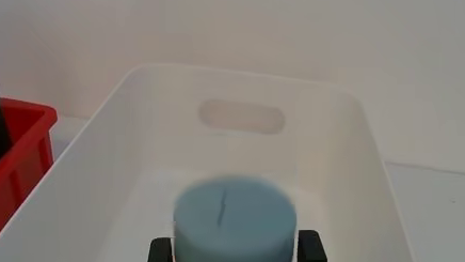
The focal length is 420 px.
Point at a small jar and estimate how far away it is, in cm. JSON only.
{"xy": [235, 222], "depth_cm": 14.2}
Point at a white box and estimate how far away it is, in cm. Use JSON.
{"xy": [178, 124], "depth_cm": 38.7}
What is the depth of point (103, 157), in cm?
30.8
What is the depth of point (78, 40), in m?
0.446
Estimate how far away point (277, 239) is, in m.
0.138
